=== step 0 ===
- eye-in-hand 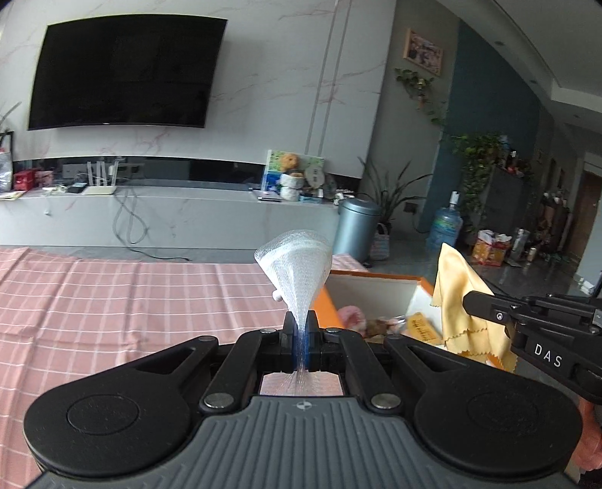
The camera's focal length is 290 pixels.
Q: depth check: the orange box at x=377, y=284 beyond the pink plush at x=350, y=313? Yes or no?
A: yes
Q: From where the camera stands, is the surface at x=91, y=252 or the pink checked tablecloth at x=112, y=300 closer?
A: the pink checked tablecloth at x=112, y=300
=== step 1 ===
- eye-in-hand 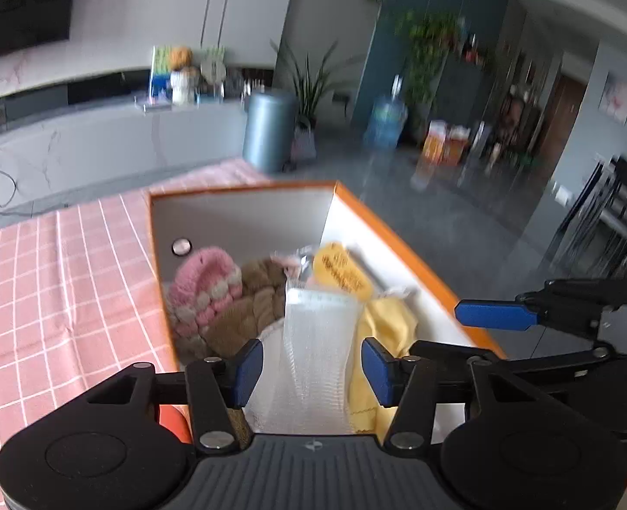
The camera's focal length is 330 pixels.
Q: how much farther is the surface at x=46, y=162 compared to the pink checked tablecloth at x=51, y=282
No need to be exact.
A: approx. 0.7 meters
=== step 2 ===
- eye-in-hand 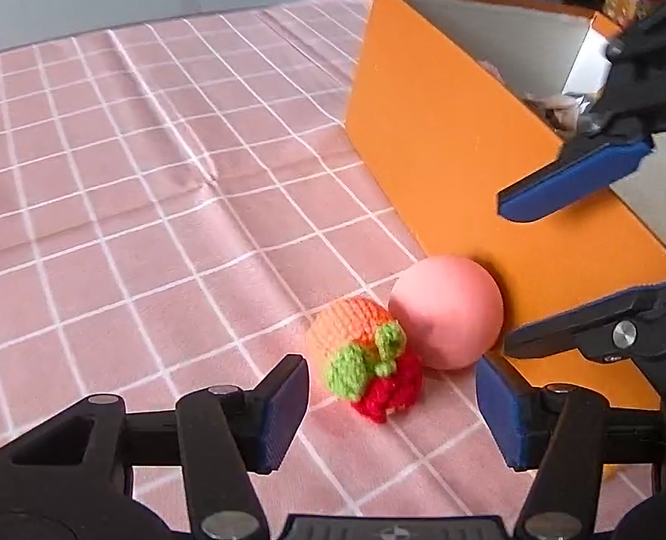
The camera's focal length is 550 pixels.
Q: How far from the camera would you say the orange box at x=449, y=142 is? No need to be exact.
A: approx. 0.3 meters
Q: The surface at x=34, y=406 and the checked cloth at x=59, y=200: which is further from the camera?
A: the checked cloth at x=59, y=200
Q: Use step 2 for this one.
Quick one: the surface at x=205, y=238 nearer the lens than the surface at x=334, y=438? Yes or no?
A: no
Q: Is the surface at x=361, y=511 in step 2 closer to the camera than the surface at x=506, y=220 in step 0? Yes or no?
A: yes
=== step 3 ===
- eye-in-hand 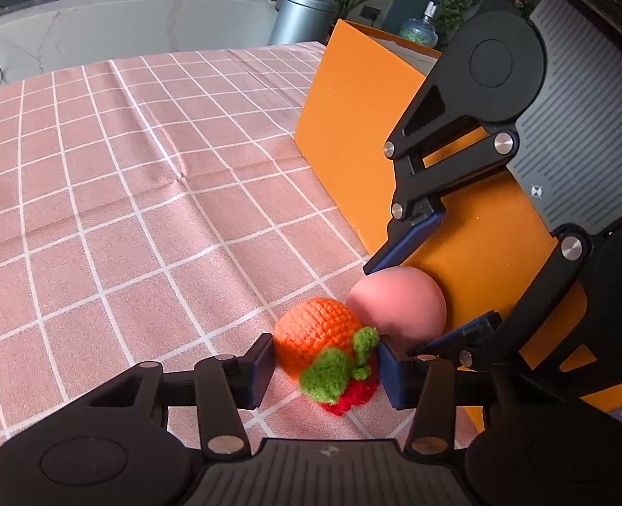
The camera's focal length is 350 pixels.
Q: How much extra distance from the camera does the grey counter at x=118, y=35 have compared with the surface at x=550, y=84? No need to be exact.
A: approx. 0.9 meters
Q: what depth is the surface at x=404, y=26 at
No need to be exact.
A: approx. 2.0 meters
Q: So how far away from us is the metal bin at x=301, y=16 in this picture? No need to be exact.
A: approx. 1.2 meters
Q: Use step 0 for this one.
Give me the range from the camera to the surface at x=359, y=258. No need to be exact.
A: approx. 1.8 meters
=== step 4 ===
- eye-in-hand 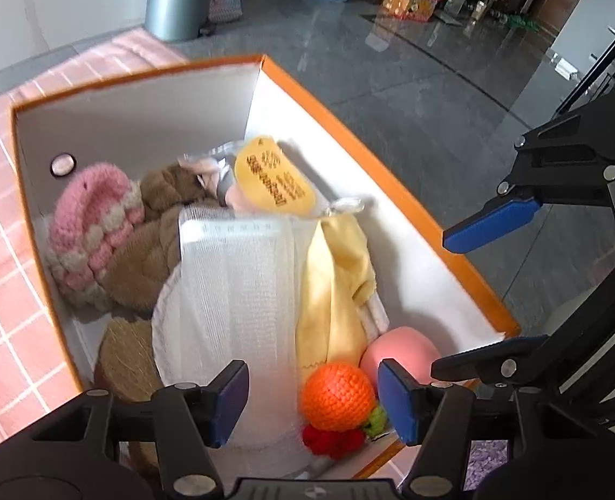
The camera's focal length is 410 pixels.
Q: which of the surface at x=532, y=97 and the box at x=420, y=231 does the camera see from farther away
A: the surface at x=532, y=97
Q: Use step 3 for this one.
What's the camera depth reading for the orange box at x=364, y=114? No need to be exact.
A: approx. 0.2 meters
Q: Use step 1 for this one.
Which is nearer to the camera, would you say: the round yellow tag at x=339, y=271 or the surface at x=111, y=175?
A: the round yellow tag at x=339, y=271
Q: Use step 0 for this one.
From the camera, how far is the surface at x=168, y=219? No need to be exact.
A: approx. 1.5 meters
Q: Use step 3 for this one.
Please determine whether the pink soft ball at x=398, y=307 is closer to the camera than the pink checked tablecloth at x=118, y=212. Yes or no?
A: yes
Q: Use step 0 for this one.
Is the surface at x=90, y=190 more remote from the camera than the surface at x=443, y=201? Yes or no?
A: no
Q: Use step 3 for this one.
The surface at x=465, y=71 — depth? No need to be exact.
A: approx. 0.1 meters
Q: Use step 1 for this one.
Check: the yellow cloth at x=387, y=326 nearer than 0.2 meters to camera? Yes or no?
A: no
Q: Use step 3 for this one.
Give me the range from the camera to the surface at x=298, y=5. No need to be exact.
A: approx. 1.2 meters
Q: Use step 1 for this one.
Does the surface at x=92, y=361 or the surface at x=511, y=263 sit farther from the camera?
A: the surface at x=511, y=263
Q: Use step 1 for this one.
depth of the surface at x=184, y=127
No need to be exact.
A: approx. 1.4 meters
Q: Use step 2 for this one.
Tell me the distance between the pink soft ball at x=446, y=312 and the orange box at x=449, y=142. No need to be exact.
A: approx. 0.1 meters
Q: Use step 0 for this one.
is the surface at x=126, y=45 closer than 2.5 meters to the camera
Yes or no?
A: yes
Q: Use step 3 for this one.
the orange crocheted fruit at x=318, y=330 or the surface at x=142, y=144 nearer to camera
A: the orange crocheted fruit at x=318, y=330
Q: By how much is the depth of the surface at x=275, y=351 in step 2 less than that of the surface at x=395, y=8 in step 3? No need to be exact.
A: 1.7 meters
